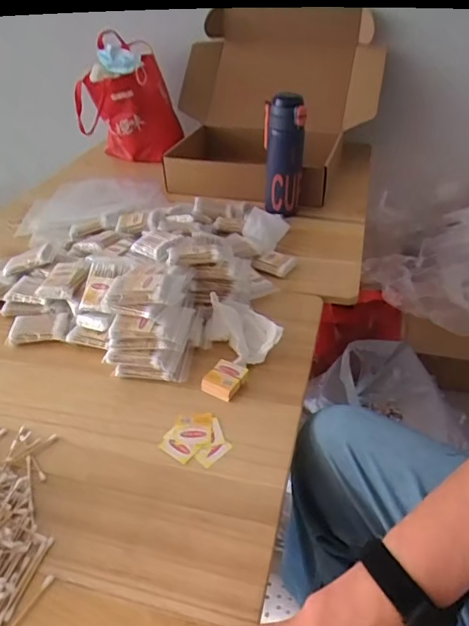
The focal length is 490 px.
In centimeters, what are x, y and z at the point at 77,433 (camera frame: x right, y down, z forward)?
(-17.8, 13.7, 54.9)

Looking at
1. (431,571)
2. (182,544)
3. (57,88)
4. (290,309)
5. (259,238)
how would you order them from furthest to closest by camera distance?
(57,88) → (259,238) → (290,309) → (182,544) → (431,571)

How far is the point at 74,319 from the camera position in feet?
2.21

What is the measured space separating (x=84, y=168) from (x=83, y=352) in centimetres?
67.2

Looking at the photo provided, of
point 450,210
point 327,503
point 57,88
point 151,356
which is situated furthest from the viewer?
point 57,88

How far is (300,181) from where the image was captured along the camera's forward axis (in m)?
1.00

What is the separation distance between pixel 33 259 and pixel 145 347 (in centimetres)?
29.8

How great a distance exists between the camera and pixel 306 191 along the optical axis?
1039 mm

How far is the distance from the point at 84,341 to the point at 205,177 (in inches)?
19.46

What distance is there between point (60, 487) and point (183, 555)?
149 millimetres

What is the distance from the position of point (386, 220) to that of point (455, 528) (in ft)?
2.98

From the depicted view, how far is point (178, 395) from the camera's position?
59.0 centimetres

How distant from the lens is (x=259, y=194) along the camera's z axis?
1.02m

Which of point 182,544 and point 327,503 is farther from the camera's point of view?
point 327,503

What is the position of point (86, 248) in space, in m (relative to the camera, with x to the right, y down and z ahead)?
(-0.245, -0.107, 0.800)

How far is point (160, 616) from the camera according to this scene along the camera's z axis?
1.291 ft

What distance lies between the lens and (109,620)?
0.39 meters

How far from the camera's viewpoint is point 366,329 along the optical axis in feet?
3.91

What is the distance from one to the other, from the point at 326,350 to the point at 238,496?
0.77 metres

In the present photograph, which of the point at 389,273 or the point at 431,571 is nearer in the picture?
the point at 431,571

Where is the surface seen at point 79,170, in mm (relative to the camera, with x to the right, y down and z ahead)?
(-371, -342, 1162)

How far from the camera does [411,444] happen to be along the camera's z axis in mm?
500

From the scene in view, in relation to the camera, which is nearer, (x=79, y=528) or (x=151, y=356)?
(x=79, y=528)
